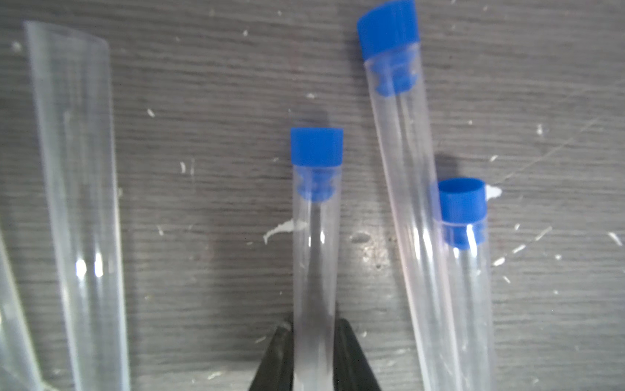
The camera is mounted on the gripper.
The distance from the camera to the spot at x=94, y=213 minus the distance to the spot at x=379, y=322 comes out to -3 centimeters.
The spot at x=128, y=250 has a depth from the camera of 8 centimeters.
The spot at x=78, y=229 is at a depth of 7 centimeters.
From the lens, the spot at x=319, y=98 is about 8 centimeters away.
